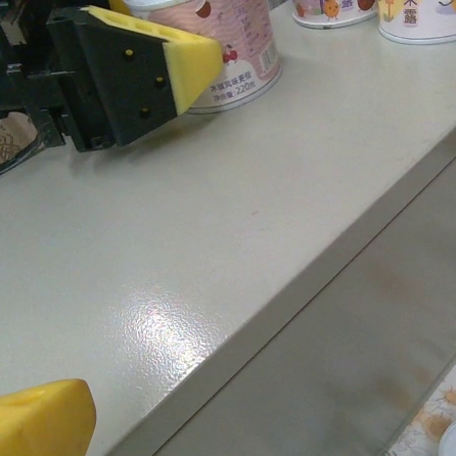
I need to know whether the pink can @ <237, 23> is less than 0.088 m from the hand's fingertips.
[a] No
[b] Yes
a
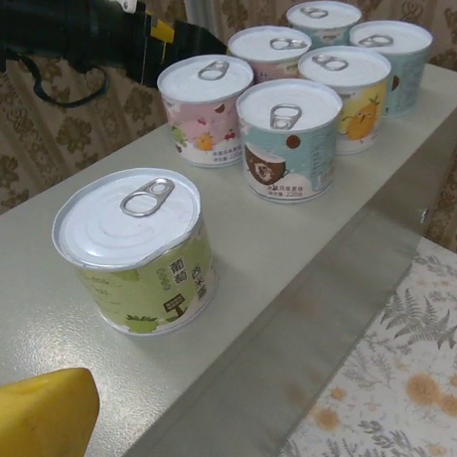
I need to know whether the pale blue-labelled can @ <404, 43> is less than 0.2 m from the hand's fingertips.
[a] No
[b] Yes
a
